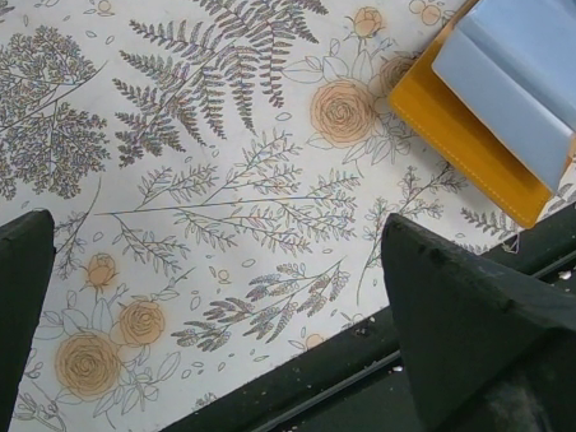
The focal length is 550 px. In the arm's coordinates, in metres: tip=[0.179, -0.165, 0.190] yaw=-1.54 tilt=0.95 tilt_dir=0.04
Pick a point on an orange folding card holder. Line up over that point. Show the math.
Orange folding card holder: pixel (427, 105)
Going straight down, the gripper lands at: (221, 209)
Gap right in the image ≈ 0.110 m
Gap up in the image ≈ 0.057 m
Image right, in the arm's axes = (cos(yaw), sin(yaw)) = (cos(-1.54), sin(-1.54)) = (0.031, -1.000)
Image up, in the arm's axes = (-sin(yaw), cos(yaw)) = (1.000, 0.031)
Move = gap right × image right + gap up × image up = 0.110 × (0.031, -1.000) + 0.057 × (1.000, 0.031) = (0.060, -0.108) m
Goal = tip + move = (0.179, -0.165) + (0.060, -0.108) = (0.239, -0.273) m
Length of the move = √(0.060² + (-0.108)²) = 0.124 m
Lined up already (within 0.02 m)? 0.124 ≥ 0.02, so no
